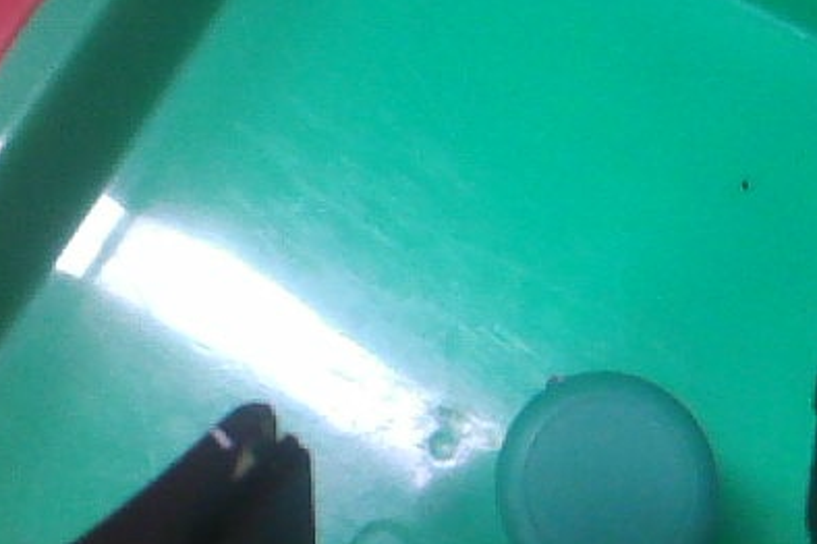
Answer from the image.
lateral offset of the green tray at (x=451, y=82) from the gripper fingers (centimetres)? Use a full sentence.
The side-to-side move that centers the gripper on the green tray is 2.7 centimetres left.
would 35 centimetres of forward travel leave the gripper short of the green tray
no
